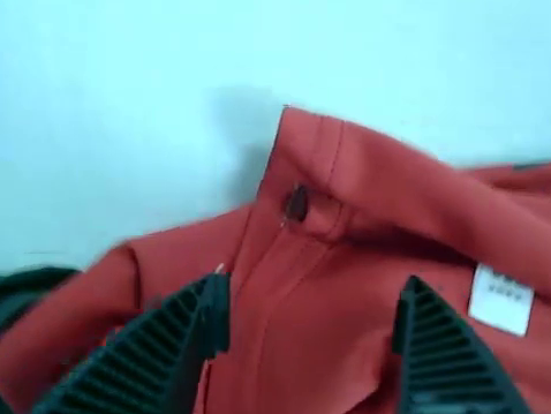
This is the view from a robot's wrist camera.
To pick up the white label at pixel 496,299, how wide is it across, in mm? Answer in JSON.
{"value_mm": 19}
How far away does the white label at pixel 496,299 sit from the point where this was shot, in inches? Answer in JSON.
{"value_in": 6.2}
